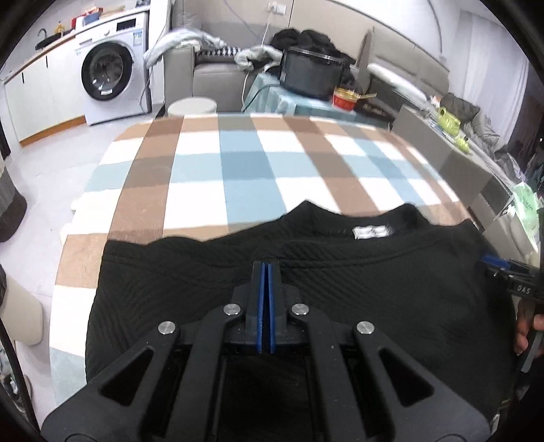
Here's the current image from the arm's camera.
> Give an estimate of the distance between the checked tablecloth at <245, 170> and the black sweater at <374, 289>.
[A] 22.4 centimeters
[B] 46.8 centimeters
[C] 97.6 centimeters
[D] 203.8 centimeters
A
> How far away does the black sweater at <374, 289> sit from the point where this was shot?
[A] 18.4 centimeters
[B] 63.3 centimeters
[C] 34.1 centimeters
A
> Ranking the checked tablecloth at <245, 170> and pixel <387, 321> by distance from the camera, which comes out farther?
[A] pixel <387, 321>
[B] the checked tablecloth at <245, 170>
B
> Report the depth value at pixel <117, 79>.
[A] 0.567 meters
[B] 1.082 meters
B
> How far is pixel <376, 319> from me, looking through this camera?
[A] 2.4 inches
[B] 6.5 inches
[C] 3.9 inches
B
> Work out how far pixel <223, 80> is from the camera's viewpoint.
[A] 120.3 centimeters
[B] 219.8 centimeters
A
